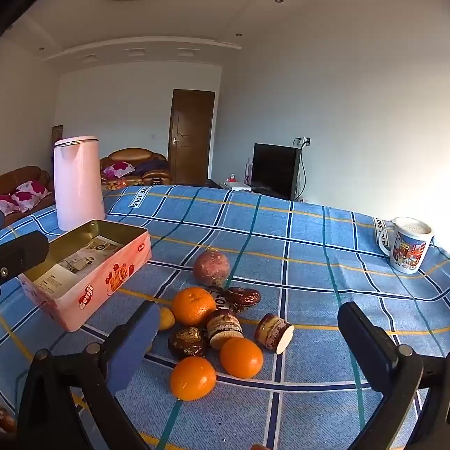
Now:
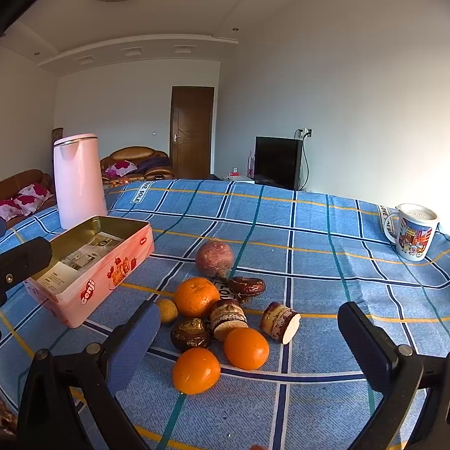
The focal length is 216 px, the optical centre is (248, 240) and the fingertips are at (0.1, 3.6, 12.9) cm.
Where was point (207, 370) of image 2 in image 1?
[203, 377]
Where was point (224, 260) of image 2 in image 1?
[221, 270]
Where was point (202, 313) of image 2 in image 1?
[199, 322]
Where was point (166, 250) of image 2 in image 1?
[164, 257]
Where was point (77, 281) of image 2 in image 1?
[75, 286]
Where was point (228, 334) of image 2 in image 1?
[224, 343]
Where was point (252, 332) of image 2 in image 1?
[248, 342]
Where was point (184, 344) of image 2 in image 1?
[181, 352]
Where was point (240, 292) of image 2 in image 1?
[236, 303]
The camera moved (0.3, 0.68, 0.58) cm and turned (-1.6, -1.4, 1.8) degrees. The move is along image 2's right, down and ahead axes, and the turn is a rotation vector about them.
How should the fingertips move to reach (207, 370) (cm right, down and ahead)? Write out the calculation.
In image 1: (203, 377)
Lens distortion: too large to triangulate
Depth by eye: about 13.4 cm
Right of the camera: about -3.0 cm
Down from the camera: about 9.4 cm
From the fingertips = (right, down, depth) - fingertips = (-3.0, 9.4, 13.4) - (0.1, 3.6, 12.9) = (-3.1, 5.8, 0.5) cm
Between the fingers? no
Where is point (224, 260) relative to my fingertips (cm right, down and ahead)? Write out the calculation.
In image 1: (221, 270)
Lens distortion: small
With the camera's turn undone = (221, 270) rotated by (1.6, 1.4, -1.8) degrees = (227, 265)
Shift in y = 265 - 260 = 5 px, too small to triangulate
Depth by eye: about 26.1 cm
Right of the camera = (x - centre x) * depth / focal length = (224 - 248) * 26.1 / 216 = -2.9 cm
Down from the camera = (y - centre y) * depth / focal length = (260 - 240) * 26.1 / 216 = 2.4 cm
From the fingertips = (right, down, depth) - fingertips = (-2.9, 2.4, 26.1) - (0.1, 3.6, 12.9) = (-3.0, -1.2, 13.2) cm
Between the fingers? no
